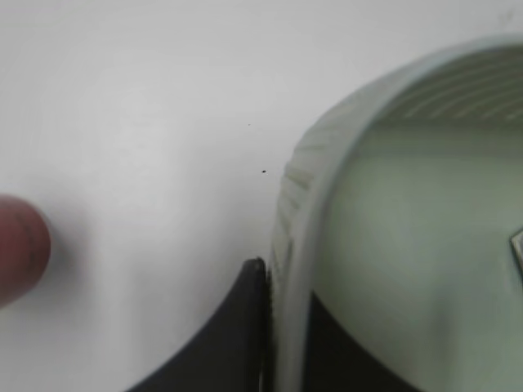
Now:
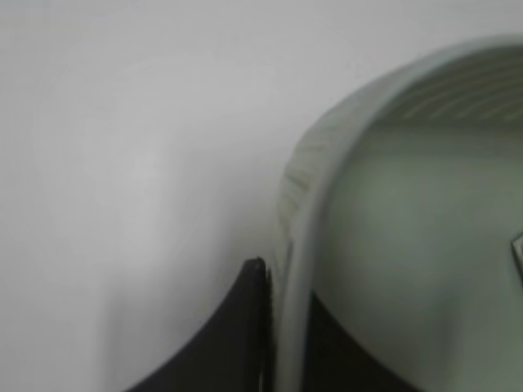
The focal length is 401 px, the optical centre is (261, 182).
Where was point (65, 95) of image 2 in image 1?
out of view
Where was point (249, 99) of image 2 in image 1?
out of view
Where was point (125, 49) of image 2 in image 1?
out of view
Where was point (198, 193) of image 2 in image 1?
out of view
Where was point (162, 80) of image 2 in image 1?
out of view
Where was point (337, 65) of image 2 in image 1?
out of view
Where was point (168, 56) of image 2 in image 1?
out of view
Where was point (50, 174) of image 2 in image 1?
out of view
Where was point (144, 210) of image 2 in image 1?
out of view
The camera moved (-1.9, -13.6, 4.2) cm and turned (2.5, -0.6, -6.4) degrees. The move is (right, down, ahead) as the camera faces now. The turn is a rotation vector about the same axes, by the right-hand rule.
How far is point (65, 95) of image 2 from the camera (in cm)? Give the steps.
In image 1: out of view, so can't triangulate
Depth by eye: about 17.2 cm
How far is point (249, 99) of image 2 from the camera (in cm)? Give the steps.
In image 1: out of view, so can't triangulate
Depth by eye: about 18.6 cm
